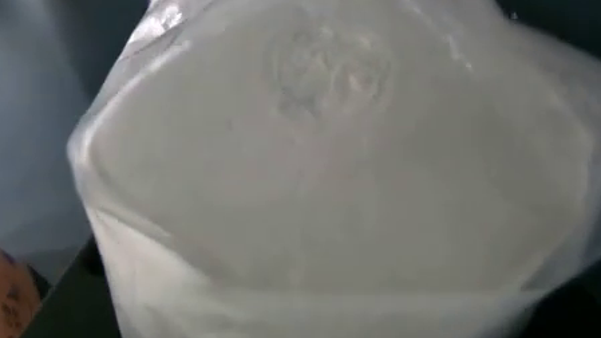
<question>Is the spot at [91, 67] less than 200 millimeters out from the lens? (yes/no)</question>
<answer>No</answer>
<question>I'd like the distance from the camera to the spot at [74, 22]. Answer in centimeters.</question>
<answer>Approx. 35.7 centimeters</answer>
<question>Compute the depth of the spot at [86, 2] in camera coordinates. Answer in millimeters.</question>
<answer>Approx. 373 millimeters</answer>
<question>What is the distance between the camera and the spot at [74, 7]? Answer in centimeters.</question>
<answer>Approx. 36.9 centimeters</answer>
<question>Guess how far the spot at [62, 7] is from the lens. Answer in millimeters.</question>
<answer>Approx. 369 millimeters</answer>
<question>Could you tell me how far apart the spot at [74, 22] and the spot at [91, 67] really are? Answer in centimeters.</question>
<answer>Approx. 6.8 centimeters</answer>
